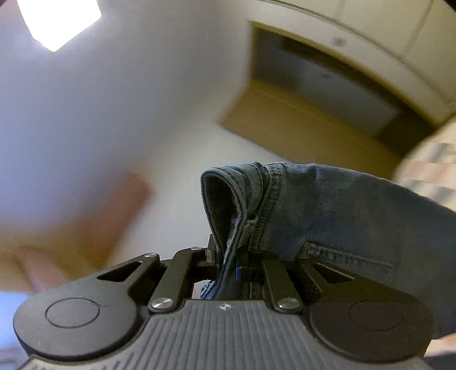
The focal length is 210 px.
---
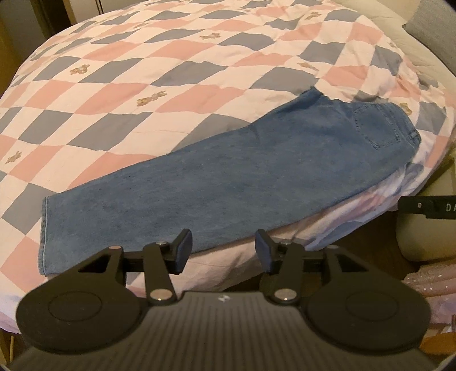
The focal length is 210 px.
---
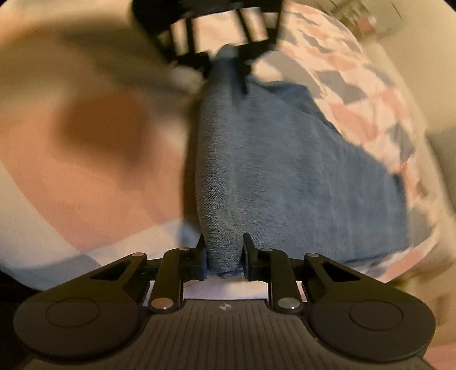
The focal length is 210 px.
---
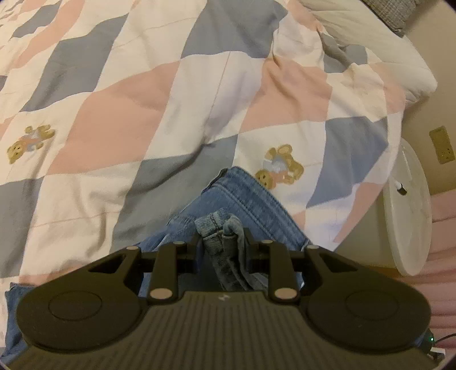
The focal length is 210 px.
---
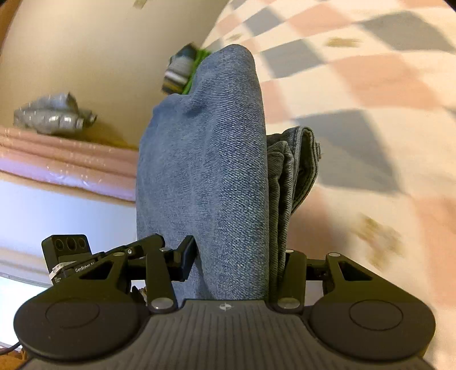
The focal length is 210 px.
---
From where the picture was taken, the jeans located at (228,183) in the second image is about 0.37 metres away.
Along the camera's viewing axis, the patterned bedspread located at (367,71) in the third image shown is 0.49 metres out.
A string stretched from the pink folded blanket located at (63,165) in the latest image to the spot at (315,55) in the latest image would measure 1.32 metres.
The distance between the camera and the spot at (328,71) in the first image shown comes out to 2.39 metres.
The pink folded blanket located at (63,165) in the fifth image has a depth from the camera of 0.98 metres.
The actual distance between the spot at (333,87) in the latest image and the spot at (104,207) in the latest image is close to 1.32 metres.
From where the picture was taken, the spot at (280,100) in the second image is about 0.47 metres away.
